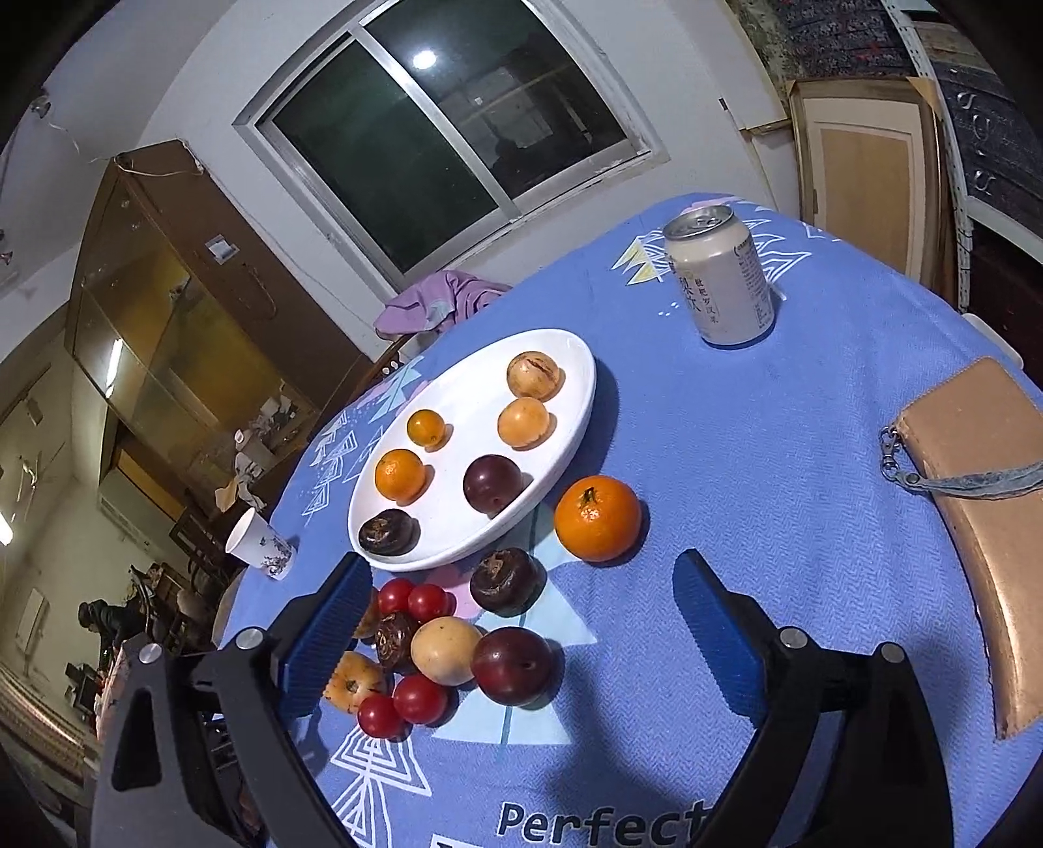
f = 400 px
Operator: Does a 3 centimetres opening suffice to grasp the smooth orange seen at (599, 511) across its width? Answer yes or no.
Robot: No.
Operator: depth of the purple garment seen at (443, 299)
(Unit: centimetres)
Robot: 110.2
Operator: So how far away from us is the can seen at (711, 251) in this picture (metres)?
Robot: 0.207
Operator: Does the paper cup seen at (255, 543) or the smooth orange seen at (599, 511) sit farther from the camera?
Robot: paper cup
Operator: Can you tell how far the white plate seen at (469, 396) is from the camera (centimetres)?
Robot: 41.1
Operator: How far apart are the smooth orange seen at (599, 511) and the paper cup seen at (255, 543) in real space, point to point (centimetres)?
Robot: 43.4
